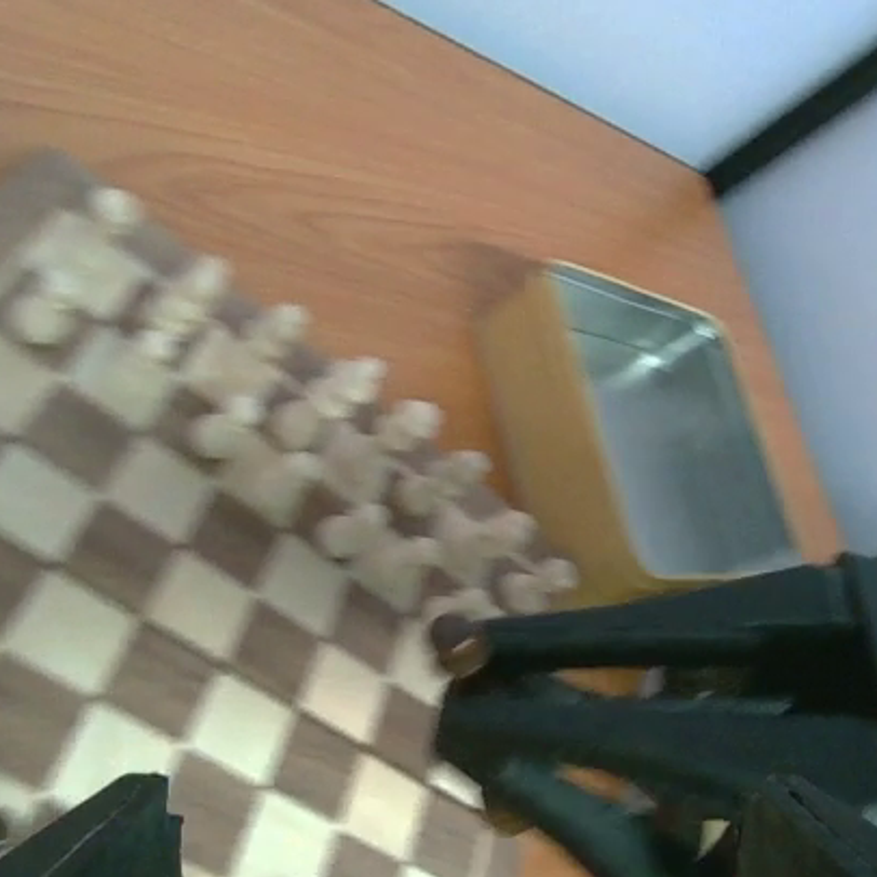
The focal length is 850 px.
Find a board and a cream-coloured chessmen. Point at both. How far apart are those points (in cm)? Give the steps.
Board: at (11, 571), depth ≈ 24.5 cm
Cream-coloured chessmen: at (525, 592), depth ≈ 37.5 cm
Difference across the image ≈ 16.2 cm
Depth difference = 37.5 − 24.5 = 13.0 cm
Straight-line distance = √(difference across the image² + depth difference²) = √(16.2² + 13.0²) = 20.8 cm
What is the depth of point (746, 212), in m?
0.85
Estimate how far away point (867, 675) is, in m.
0.15
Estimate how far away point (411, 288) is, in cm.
45.7
